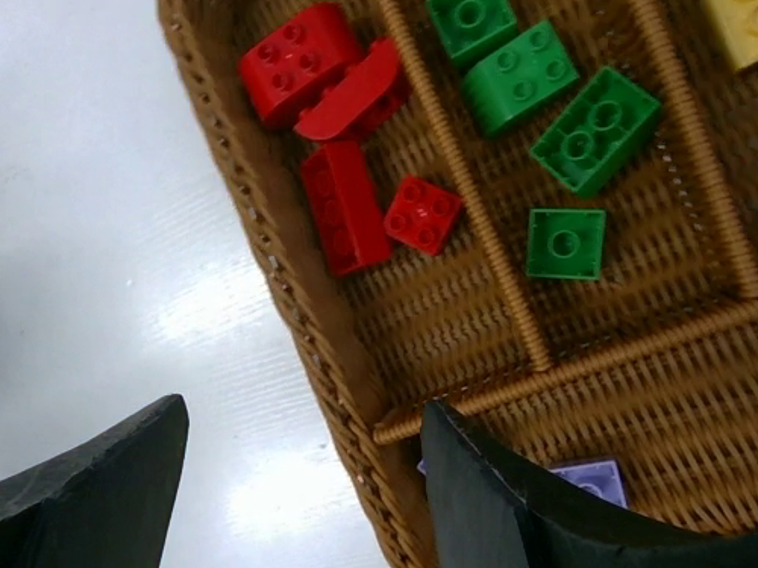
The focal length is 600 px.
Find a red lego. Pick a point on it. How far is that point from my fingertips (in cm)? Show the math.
Where the fingertips would meet: pixel (301, 411), depth ≈ 14.9 cm
Red lego: pixel (305, 56), depth ≈ 28.2 cm
Ahead = object depth - fingertip depth = 28.2 - 14.9 = 13.3 cm
Right of the fingertips ≈ -0.3 cm
Down from the fingertips ≈ -15.2 cm
Straight-line distance = √(ahead² + right² + down²) = √(13.3² + (-0.3)² + (-15.2)²) = 20.2 cm
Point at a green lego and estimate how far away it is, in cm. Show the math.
Location: (611, 117)
Opposite edges: (568, 105), (628, 158)
Apparent size = √((628 - 568)² + (158 - 105)²) = 80 px
Physical size ≈ 3.6 cm
Depth = focal length × physical size / apparent size = 600 × 3.6 / 80 = 27.0 cm
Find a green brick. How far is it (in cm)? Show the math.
Location: (531, 71)
Opposite edges: (498, 50), (537, 109)
Apparent size = √((537 - 498)² + (109 - 50)²) = 71 px
Physical size ≈ 3.3 cm
Depth = focal length × physical size / apparent size = 600 × 3.3 / 71 = 27.9 cm
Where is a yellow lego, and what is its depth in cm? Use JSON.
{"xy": [751, 8], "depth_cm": 24.5}
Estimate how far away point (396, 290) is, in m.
0.326
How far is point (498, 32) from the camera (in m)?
0.270
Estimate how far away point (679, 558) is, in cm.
4.2
